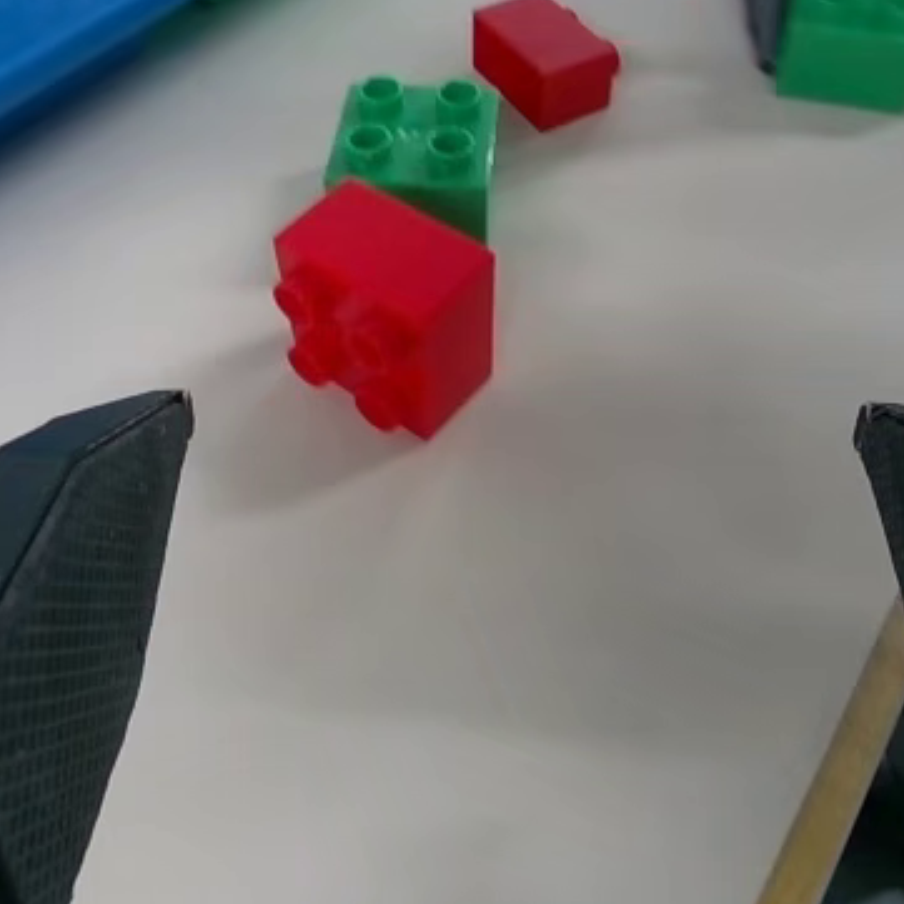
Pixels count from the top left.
If the image were rotated 180 degrees, which side of the small green studded plastic brick at 865,21 would the small red block at 386,291 be on, right or left?
Answer:
Right
If I tell you to grab whichever is farther left in the image, which do you take, the small red block at 386,291 or the small green studded plastic brick at 865,21?
Answer:
The small red block
